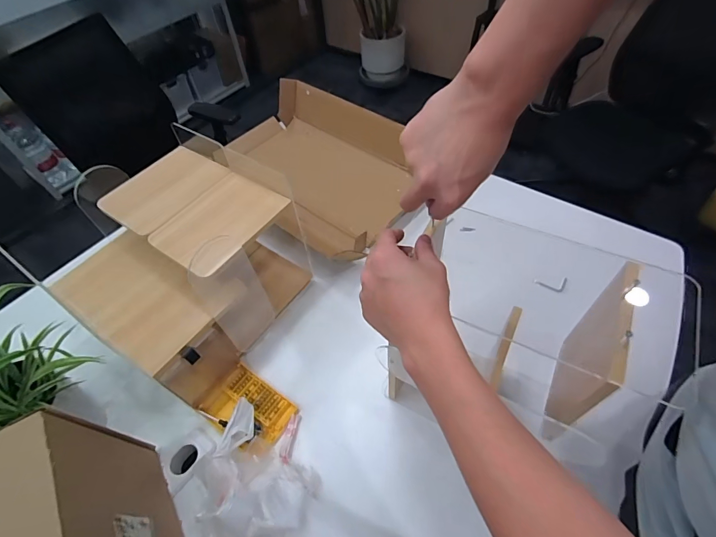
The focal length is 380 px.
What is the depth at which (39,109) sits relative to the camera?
1534mm

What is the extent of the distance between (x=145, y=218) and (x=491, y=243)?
2.367 feet

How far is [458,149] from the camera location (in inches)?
12.67

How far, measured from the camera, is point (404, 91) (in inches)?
99.65

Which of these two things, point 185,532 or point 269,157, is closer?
point 185,532

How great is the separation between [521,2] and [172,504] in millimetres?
768

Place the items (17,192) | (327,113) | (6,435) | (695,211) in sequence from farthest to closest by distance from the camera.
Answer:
(17,192), (695,211), (327,113), (6,435)

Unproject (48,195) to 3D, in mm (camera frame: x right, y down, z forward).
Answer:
(-1737, -410, 2123)

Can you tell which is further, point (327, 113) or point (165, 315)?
point (327, 113)

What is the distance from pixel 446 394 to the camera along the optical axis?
1.003 feet

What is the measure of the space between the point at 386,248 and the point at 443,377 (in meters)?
0.136

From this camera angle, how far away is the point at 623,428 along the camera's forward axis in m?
0.654

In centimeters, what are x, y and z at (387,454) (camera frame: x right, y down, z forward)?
(5.1, 32.4, 65.9)

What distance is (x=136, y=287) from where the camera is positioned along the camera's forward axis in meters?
0.693

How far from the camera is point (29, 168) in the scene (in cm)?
203.6

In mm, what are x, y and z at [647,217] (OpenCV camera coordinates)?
(1171, -206, 1537)

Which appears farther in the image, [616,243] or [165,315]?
[616,243]

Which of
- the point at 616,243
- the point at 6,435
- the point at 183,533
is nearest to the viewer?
the point at 6,435

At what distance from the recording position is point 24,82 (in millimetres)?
1480

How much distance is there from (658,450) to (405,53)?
266.1cm

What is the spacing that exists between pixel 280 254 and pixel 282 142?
47.3 centimetres

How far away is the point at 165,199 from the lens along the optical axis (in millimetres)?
686

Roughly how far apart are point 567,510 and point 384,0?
2.643m
